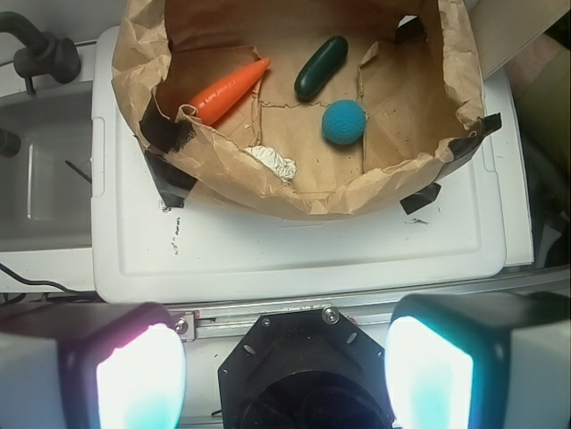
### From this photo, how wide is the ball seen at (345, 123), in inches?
1.6 in

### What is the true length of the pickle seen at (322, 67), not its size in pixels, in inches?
3.0 in

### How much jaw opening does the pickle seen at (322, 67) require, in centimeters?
2.7 cm

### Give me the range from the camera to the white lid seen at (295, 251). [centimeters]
28.4 cm

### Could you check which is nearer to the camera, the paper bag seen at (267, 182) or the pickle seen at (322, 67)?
the paper bag

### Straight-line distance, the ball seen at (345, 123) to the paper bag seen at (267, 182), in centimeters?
13.9 cm

